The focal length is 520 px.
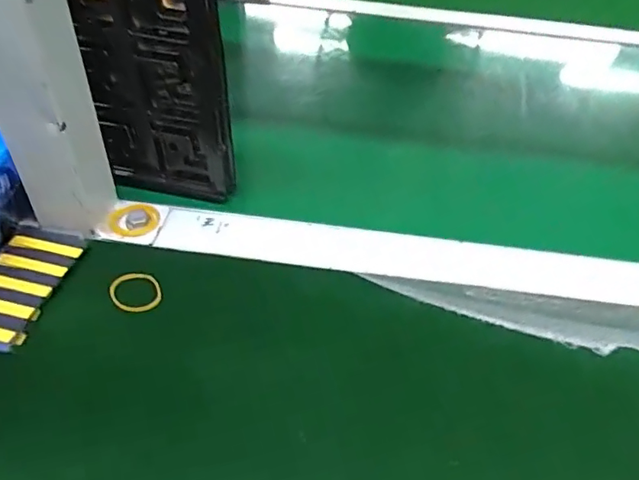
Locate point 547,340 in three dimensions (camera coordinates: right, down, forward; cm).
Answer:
(14.0, 6.2, 32.4)

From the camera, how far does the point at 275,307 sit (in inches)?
13.04

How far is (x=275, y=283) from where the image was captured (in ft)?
1.13

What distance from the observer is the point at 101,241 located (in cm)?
35.8

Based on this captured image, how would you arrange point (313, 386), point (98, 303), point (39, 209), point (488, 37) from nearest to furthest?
point (313, 386)
point (98, 303)
point (39, 209)
point (488, 37)

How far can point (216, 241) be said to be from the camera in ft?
1.21

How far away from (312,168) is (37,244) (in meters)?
0.24

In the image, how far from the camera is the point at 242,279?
0.35 m

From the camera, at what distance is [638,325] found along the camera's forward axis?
337mm

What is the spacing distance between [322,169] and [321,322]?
20.4 cm

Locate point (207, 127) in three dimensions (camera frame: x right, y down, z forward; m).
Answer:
(-0.077, -0.077, 0.359)

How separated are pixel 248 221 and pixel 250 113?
0.526ft

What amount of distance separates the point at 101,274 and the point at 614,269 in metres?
0.35

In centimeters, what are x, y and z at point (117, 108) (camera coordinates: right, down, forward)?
(-13.7, -8.9, 35.7)

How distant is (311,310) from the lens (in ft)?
1.09

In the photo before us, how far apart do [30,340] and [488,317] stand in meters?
0.28

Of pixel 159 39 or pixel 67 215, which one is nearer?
pixel 159 39

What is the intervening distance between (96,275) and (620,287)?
354 mm

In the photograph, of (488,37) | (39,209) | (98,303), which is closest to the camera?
(98,303)

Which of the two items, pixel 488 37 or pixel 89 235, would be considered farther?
pixel 488 37

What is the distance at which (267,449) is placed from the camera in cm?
26.6

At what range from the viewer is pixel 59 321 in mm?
312
